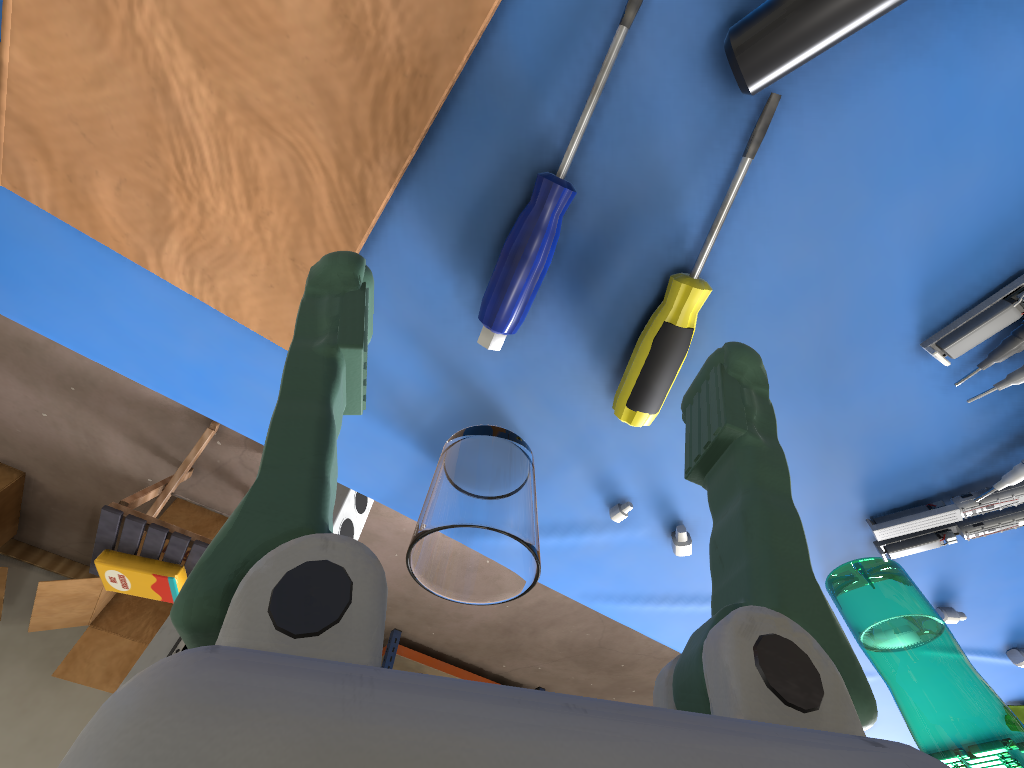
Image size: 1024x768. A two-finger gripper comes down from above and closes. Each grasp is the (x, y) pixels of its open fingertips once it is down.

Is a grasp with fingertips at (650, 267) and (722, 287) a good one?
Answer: Yes

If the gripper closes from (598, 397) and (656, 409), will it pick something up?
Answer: No

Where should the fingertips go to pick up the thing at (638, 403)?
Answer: [[650, 270], [720, 289]]

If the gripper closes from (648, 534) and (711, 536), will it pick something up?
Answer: Yes

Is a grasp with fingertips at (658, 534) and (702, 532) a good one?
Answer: Yes

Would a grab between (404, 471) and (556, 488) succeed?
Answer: No

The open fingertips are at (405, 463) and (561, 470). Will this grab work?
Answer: No

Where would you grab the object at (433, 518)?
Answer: [[408, 517], [547, 534]]

